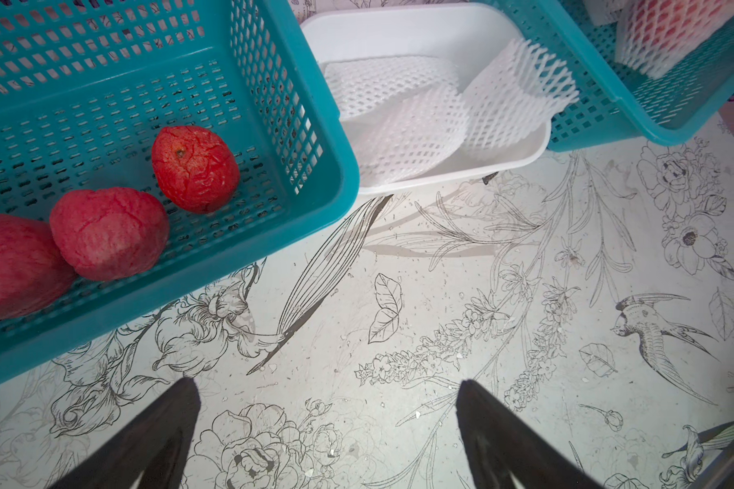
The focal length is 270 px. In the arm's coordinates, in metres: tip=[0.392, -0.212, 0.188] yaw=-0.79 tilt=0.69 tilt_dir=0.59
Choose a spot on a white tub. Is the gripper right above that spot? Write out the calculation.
White tub: pixel (417, 30)
Where the gripper would land: (302, 336)
Gap right in the picture ≈ 0.114 m
Gap up in the picture ≈ 0.294 m
Picture right, in the arm's axes = (cos(yaw), sin(yaw)) = (cos(-0.79), sin(-0.79)) = (0.704, -0.710)
Picture up, in the arm's axes = (-sin(yaw), cos(yaw)) = (0.710, 0.704)
Move = gap right × picture right + gap up × picture up = 0.114 × (0.704, -0.710) + 0.294 × (0.710, 0.704) = (0.289, 0.126) m
Target = tip + move = (0.392, -0.212) + (0.289, 0.126) = (0.681, -0.086) m
Length of the move = √(0.289² + 0.126²) = 0.315 m
Lined up (within 0.02 m)? 0.315 ≥ 0.02, so no
